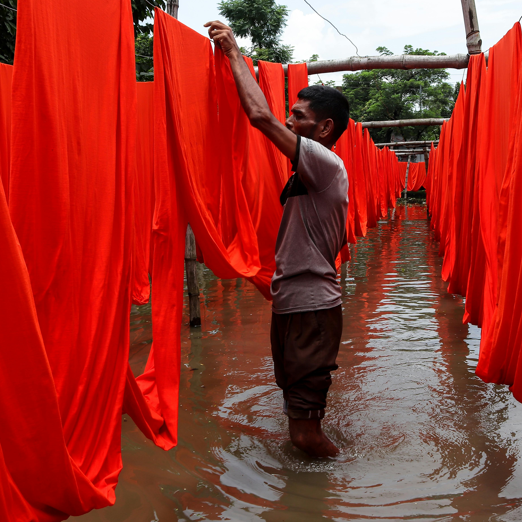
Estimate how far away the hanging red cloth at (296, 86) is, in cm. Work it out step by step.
Edges: (288, 64), (288, 117)
True span ≈ 41.5 cm
Span in the image = 117 - 64 = 53 px
Focal length ≈ 570 px
Distance from the camera = focal length × true span / span in the image = 570 × 41.5 / 53 = 446.3 cm
